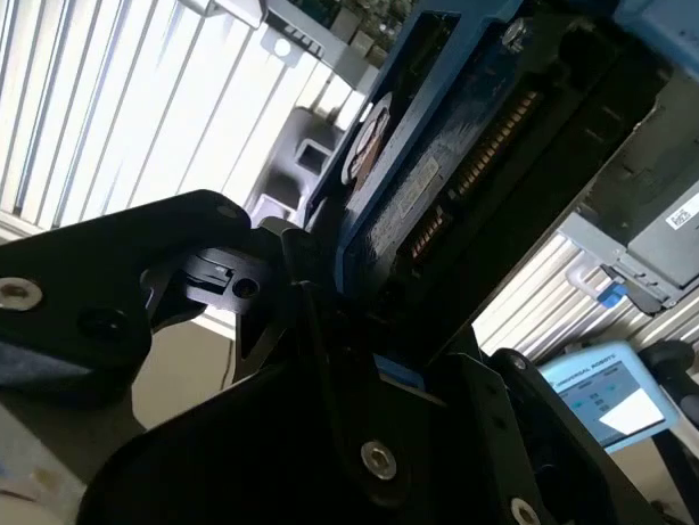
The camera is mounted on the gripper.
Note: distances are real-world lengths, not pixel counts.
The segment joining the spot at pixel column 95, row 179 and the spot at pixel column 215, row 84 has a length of 17.0 cm.
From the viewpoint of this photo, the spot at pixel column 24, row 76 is 41.7 cm away.
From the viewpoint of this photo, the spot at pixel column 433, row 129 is 10.5 cm away.
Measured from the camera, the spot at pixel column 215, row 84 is 42.0 cm away.
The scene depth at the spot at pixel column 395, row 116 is 13.5 cm.
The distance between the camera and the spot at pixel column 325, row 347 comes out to 7.9 cm.
